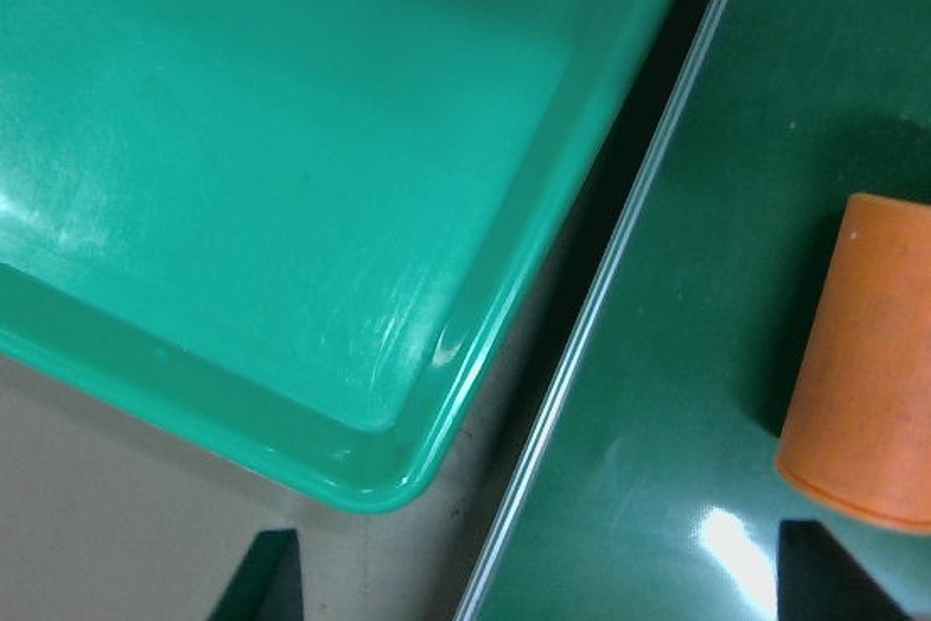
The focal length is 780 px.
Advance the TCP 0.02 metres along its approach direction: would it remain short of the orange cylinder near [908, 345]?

yes

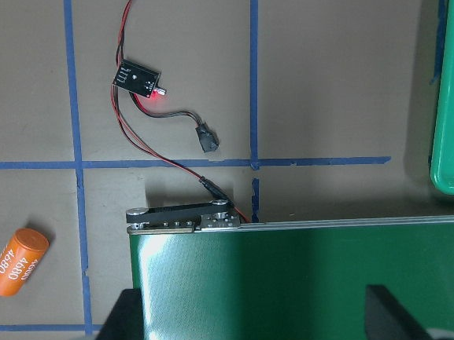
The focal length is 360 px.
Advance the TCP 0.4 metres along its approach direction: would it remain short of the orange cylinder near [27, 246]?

no

